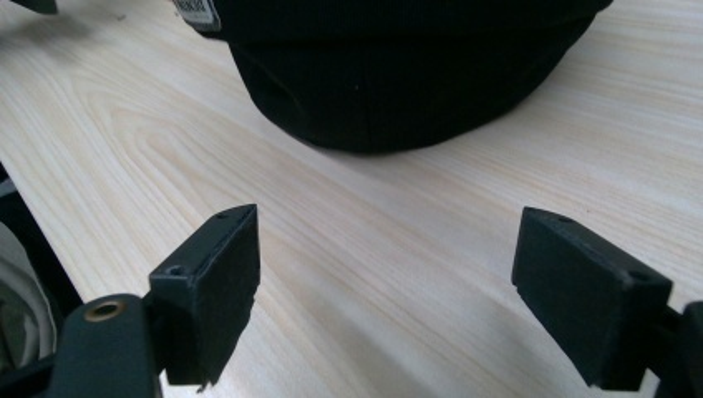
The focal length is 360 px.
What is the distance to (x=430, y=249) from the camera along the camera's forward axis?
131 mm

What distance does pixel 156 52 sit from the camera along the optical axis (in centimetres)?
27.9

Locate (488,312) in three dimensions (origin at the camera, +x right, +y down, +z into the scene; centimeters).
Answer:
(4.4, 3.6, 11.4)

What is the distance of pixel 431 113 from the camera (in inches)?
5.56

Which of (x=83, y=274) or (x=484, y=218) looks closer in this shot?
(x=484, y=218)

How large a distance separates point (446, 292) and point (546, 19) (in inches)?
3.69

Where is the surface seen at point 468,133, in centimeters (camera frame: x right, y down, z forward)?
(5.2, -2.9, 16.1)

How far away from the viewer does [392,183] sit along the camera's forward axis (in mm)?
153

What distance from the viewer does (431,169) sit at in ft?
0.50

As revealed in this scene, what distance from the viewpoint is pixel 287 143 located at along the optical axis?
0.595 feet

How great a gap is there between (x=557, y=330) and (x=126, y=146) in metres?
0.23

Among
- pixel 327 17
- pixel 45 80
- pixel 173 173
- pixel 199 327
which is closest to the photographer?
pixel 199 327

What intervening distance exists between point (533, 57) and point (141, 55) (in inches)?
11.05

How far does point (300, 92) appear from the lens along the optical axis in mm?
135

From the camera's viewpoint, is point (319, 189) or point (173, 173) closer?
point (319, 189)

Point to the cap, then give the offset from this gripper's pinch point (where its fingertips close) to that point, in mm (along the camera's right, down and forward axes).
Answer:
[398,75], offset (8, -49, 11)

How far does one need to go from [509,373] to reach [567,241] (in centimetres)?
4.9

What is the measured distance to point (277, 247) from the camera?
145mm
